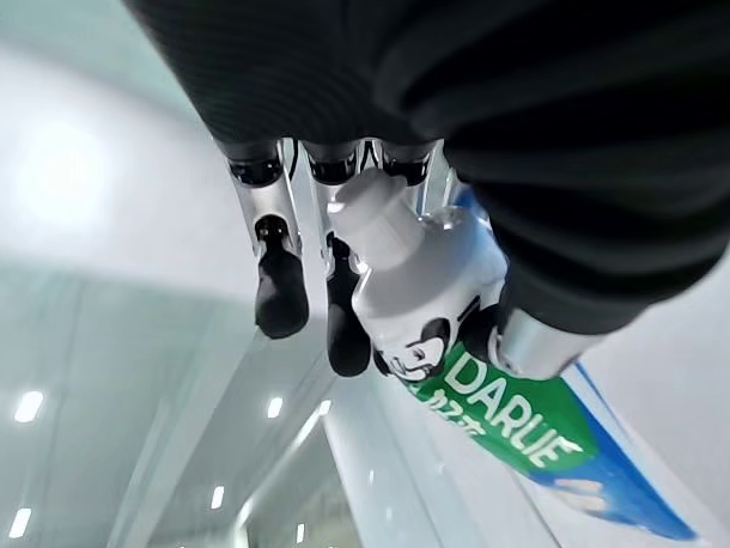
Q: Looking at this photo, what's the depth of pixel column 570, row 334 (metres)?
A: 0.08
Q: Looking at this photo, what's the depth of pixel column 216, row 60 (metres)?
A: 0.07
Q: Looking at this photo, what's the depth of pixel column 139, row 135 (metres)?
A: 1.13
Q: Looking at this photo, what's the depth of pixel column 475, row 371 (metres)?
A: 0.13
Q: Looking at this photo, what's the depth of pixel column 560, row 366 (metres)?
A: 0.10
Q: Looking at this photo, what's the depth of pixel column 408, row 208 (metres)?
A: 0.10
